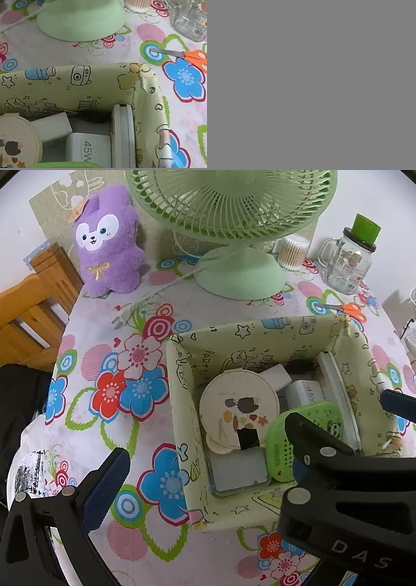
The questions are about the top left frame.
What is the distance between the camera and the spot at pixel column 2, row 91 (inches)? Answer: 5.7 in
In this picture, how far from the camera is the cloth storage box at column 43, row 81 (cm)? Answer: 14.6 cm
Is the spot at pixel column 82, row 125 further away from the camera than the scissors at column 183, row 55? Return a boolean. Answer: False
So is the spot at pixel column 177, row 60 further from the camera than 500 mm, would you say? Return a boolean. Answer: False
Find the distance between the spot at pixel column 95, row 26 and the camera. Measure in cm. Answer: 30.0 cm
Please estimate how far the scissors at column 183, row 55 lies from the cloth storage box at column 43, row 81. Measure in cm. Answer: 26.0 cm
